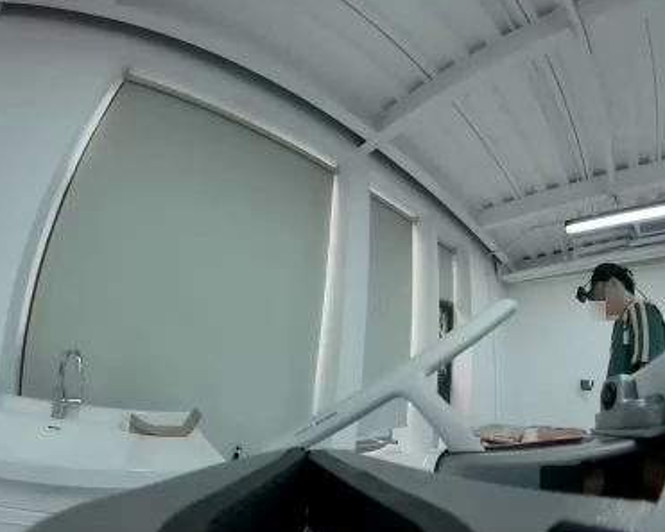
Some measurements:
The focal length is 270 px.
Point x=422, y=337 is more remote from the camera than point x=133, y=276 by 1.33 m.
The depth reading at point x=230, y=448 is 1.15 m.
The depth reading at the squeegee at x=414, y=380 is 0.17 m.
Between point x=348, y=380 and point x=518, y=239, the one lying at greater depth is point x=518, y=239.
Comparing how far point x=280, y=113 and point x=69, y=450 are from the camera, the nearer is point x=69, y=450.
